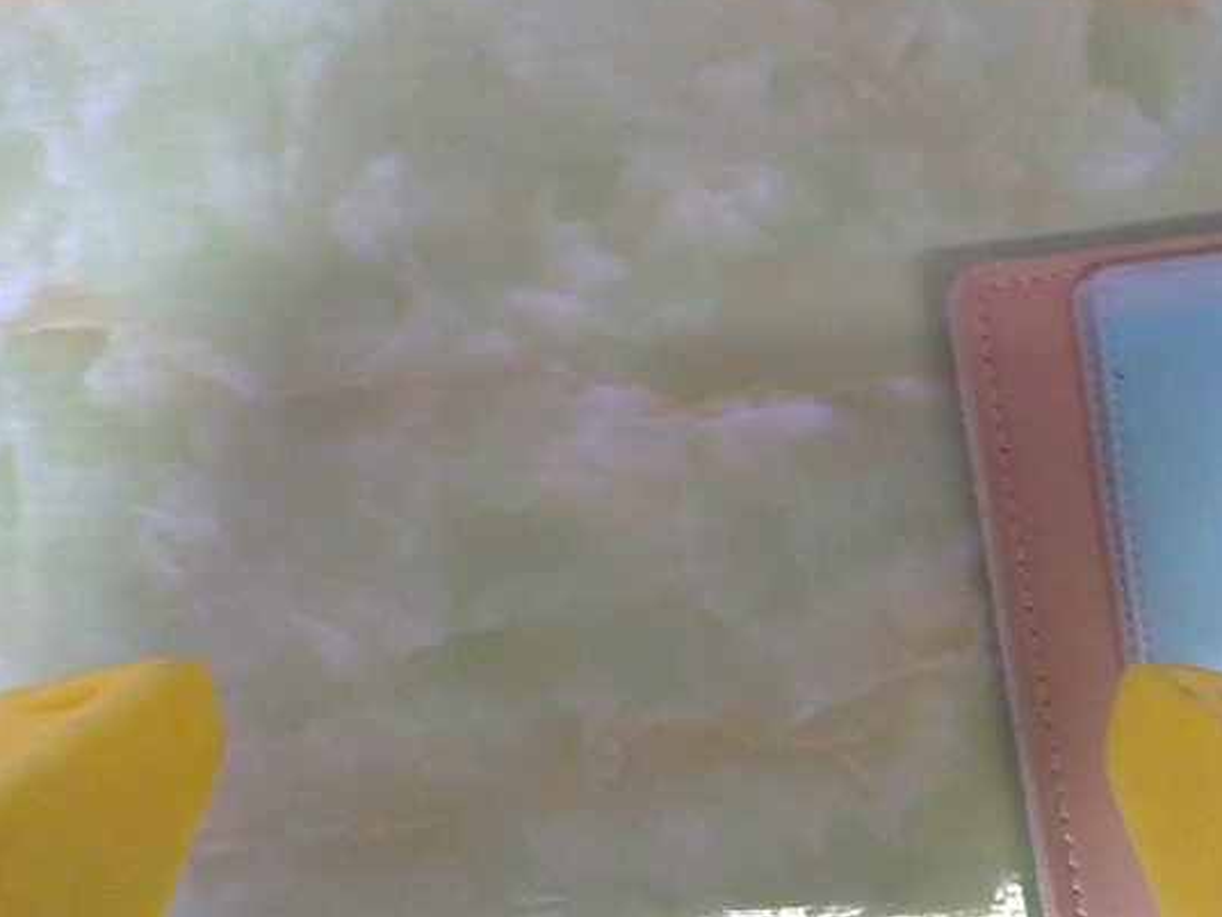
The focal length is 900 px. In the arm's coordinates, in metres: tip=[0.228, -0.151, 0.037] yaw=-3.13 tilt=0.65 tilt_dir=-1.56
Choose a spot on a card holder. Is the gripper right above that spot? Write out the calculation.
Card holder: at (1088, 509)
Spot straight below the gripper: (660, 618)
Offset right in the picture ≈ 0.058 m
Offset up in the picture ≈ 0.015 m
Picture right, in the arm's axes = (cos(yaw), sin(yaw)) = (cos(-3.13), sin(-3.13)) = (-1.000, -0.012)
Picture up, in the arm's axes = (-sin(yaw), cos(yaw)) = (0.012, -1.000)
Move = offset right × picture right + offset up × picture up = 0.058 × (-1.000, -0.012) + 0.015 × (0.012, -1.000) = (-0.058, -0.016) m
New position = tip + move = (0.228, -0.151) + (-0.058, -0.016) = (0.170, -0.167) m
Distance to move = √((-0.058)² + (-0.016)²) = 0.060 m
Lined up (within 0.02 m)? 0.060 ≥ 0.02, so no
